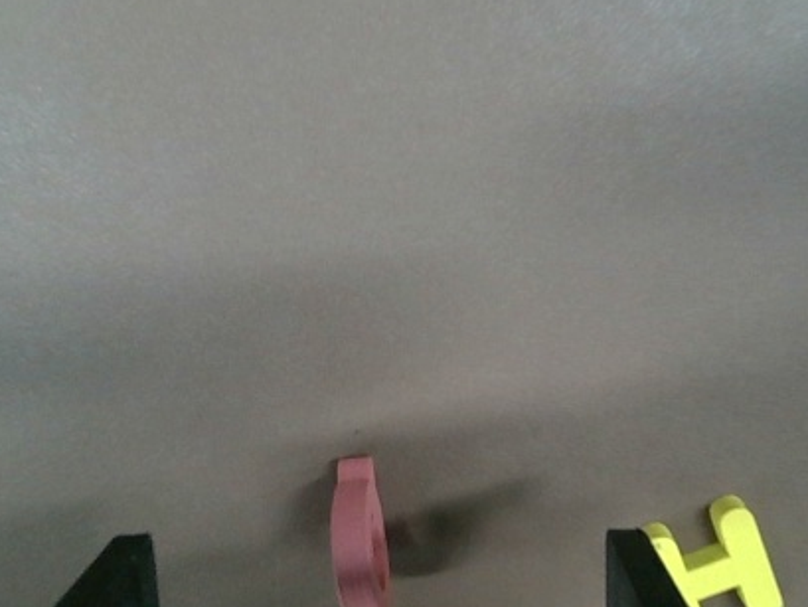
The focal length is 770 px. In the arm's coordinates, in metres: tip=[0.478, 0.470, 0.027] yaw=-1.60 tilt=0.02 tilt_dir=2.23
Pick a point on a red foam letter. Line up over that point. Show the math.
Red foam letter: pixel (360, 538)
Spot straight below the gripper: (387, 511)
Error right in the image: about -0.005 m
Error up in the image: about -0.001 m
Image right, in the arm's axes = (cos(yaw), sin(yaw)) = (cos(-1.60), sin(-1.60)) = (-0.029, -1.000)
Image up, in the arm's axes = (-sin(yaw), cos(yaw)) = (1.000, -0.029)
Move = error right * image right + error up * image up = -0.005 * (-0.029, -1.000) + (-0.001) * (1.000, -0.029) = (-0.001, 0.005) m
New position = tip + move = (0.478, 0.470) + (-0.001, 0.005) = (0.477, 0.475) m
Length of the move = sqrt((-0.001)^2 + 0.005^2) = 0.005 m
Lined up already (within 0.02 m)? 0.005 < 0.02, so yes
